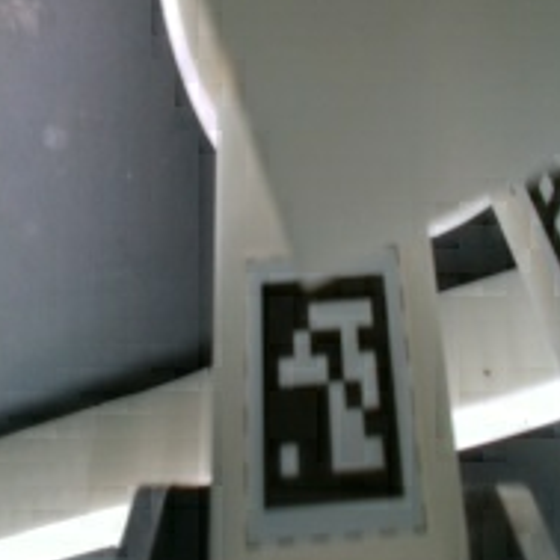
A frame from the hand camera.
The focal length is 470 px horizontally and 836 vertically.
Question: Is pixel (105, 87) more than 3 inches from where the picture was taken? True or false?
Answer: true

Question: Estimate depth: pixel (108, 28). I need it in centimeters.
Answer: 13.4

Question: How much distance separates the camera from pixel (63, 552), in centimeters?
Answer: 21.6

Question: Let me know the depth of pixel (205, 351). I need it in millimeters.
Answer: 206

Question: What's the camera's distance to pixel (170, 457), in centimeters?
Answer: 20.0

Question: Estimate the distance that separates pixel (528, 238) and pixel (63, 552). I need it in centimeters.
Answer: 20.6

